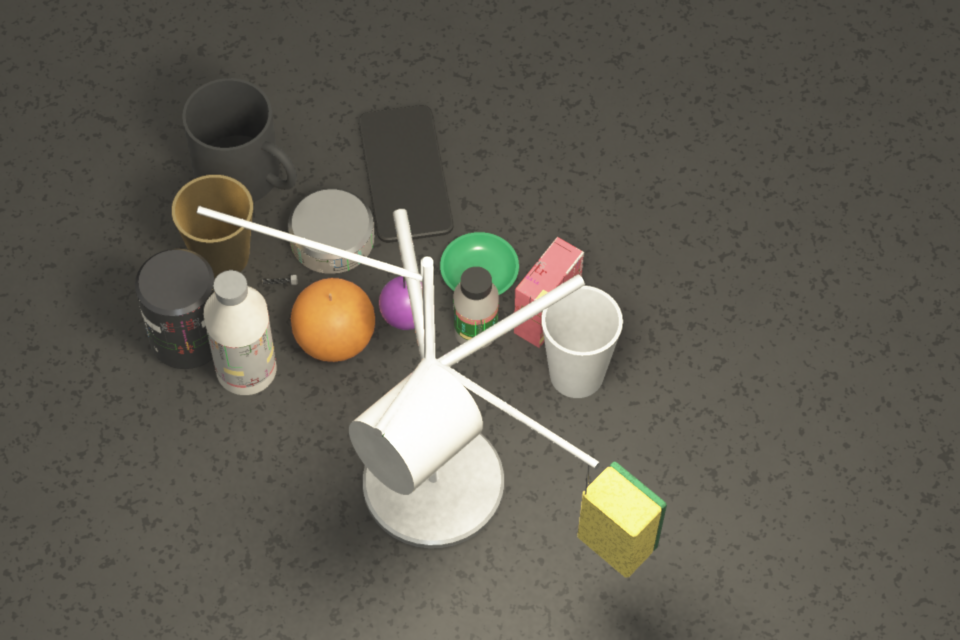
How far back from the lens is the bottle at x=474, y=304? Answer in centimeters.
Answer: About 193cm.
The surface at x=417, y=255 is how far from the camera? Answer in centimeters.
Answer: I'd say 204cm.
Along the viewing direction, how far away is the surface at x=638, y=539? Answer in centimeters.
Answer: It's about 165cm away.
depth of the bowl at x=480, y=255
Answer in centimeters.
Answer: 204cm.
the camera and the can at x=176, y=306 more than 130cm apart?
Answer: Yes
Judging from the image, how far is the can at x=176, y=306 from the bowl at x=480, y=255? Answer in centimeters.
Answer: Around 33cm, point to point.
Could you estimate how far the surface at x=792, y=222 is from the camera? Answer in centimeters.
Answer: Approximately 207cm.
